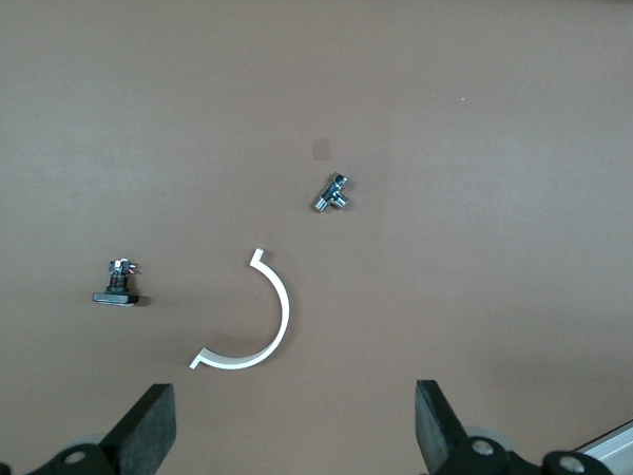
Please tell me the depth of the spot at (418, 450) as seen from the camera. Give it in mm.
592 millimetres
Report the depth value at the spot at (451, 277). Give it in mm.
580 millimetres
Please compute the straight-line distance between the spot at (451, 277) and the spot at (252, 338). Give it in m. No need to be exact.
0.30 metres
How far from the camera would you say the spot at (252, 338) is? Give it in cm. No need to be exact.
59 centimetres
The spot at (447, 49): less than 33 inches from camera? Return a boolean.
true
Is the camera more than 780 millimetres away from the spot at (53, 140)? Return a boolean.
false
